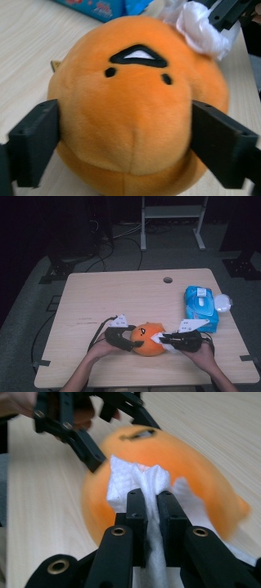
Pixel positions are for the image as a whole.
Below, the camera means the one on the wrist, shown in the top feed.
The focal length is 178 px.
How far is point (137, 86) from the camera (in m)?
0.08
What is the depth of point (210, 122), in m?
0.07
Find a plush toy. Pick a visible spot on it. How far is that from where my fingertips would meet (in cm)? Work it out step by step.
Where the fingertips would meet: pixel (121, 109), depth ≈ 11.4 cm
Plush toy: pixel (137, 110), depth ≈ 7.4 cm
Ahead = object depth - fingertip depth = 7.4 - 11.4 = -4.0 cm
Right of the fingertips ≈ 0.3 cm
Down from the fingertips ≈ -0.2 cm
Total distance = sqrt(ahead^2 + right^2 + down^2) = sqrt((-4.0)^2 + 0.3^2 + (-0.2)^2) = 4.0 cm
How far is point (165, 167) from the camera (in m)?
0.08
